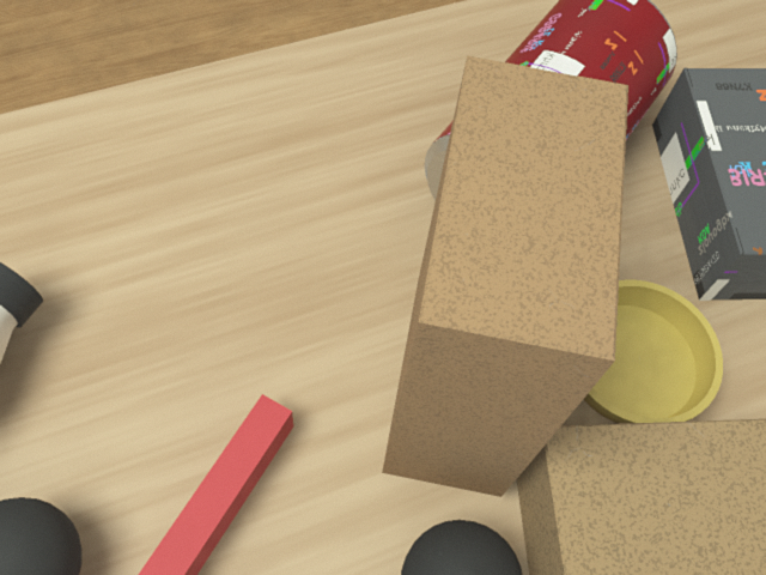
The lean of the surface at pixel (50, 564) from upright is 39°.
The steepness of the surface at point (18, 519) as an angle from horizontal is 35°.
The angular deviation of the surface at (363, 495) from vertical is 90°.
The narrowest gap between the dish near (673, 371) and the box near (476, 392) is 16 millimeters.
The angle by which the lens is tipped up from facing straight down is 28°.
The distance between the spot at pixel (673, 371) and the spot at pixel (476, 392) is 151 millimeters.
